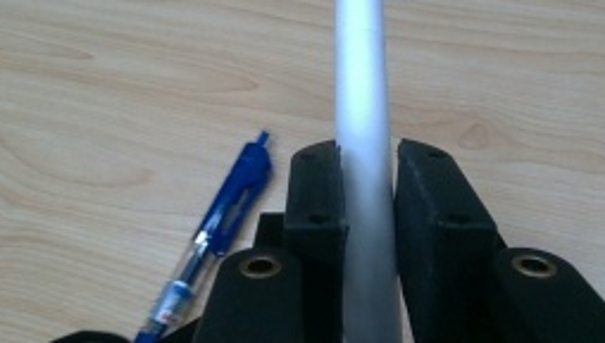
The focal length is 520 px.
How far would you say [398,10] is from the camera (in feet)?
0.886

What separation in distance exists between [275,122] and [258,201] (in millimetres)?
42

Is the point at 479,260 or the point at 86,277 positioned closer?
the point at 479,260

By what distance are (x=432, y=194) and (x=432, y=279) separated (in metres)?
0.014

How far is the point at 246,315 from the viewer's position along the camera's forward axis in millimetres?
63

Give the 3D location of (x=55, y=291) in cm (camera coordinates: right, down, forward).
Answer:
(-9.6, 4.7, 20.4)

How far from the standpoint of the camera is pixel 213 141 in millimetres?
236

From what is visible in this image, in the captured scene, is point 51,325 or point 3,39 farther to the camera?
point 3,39

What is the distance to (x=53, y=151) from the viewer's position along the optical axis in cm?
24.6

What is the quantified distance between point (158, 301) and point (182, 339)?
12.2cm

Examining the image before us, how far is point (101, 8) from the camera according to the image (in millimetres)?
306

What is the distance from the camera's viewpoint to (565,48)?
0.787ft

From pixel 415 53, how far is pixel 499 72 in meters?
0.040

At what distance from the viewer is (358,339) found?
86 millimetres

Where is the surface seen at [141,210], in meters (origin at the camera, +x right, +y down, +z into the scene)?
(-0.067, 0.016, 0.220)

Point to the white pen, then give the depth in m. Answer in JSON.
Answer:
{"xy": [363, 67], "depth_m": 0.117}

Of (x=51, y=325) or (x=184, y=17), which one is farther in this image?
(x=184, y=17)

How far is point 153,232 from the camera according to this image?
21.3 cm
